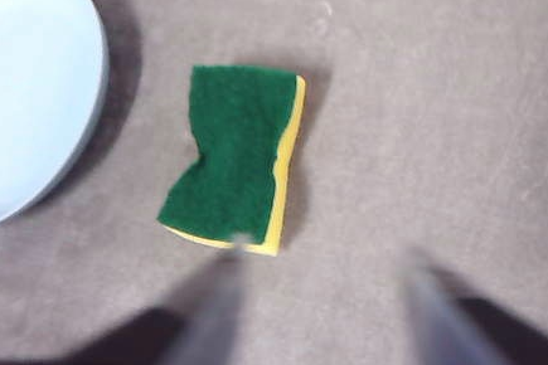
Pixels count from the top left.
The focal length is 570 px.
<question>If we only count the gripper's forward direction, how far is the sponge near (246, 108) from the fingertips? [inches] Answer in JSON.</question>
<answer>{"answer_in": 7.8}</answer>
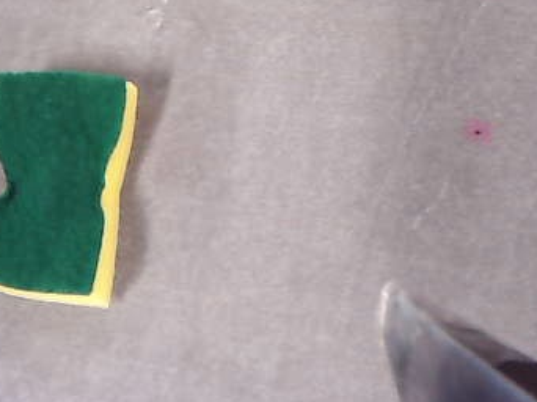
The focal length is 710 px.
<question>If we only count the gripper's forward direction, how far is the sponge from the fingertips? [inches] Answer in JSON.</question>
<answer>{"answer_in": 6.7}</answer>
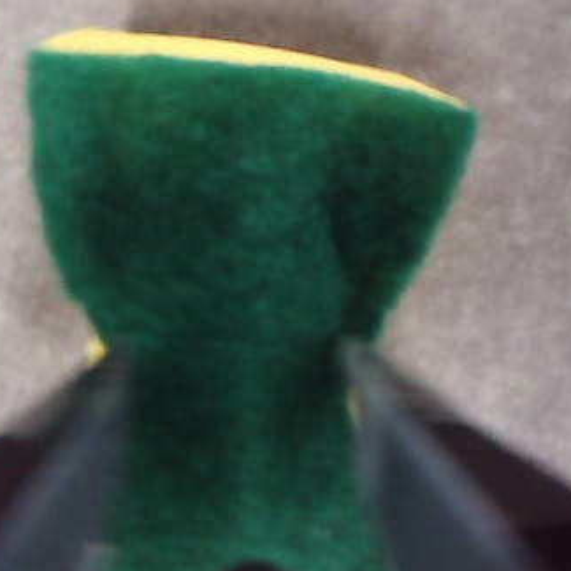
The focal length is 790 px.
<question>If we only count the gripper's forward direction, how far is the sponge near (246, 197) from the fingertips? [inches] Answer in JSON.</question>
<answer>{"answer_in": 0.8}</answer>
